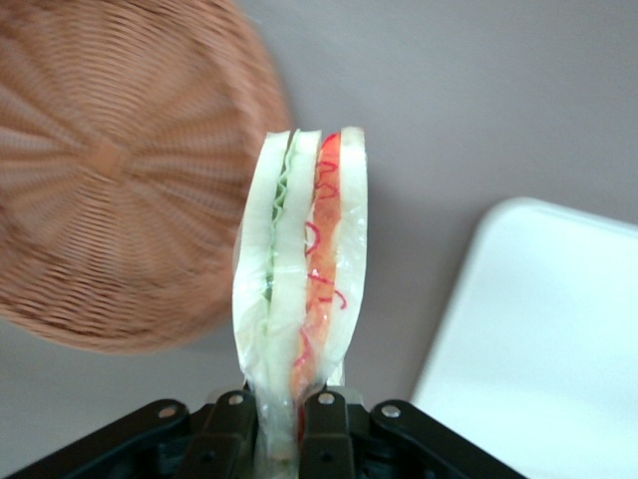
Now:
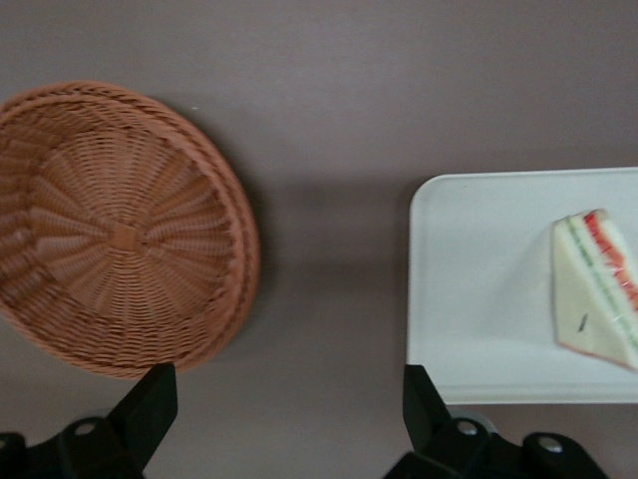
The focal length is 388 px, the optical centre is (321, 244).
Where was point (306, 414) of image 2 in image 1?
hidden
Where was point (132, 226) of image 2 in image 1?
[122, 146]
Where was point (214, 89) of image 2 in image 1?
[289, 4]
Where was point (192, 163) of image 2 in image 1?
[231, 90]
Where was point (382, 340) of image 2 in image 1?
[388, 379]
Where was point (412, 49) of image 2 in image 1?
[552, 36]
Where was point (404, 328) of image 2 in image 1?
[418, 372]
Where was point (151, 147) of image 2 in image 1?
[182, 49]
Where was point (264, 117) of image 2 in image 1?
[341, 61]
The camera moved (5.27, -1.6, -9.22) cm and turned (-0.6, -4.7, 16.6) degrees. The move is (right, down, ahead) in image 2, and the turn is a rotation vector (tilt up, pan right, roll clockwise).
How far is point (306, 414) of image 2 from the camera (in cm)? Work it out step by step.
In image 1: hidden, so can't triangulate
Depth by eye ≈ 47.8 cm
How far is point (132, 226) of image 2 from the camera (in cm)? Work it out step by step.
In image 1: (122, 146)
Lens distortion: small
Without the rotation = (122, 146) rotated by (0.6, 4.7, -16.6) degrees = (141, 200)
Disparity in y = 200 - 226 = -26 px
Pixels from centre = 200 - 244 = -44 px
Depth = (focal length × move down - pixels from centre × move ahead) / disparity = (388 × (-1.6) - (-44) × (-9.22)) / (-26) = (-620.8 - 405.68) / (-26) = -1026.48 / (-26) = 39.5 cm
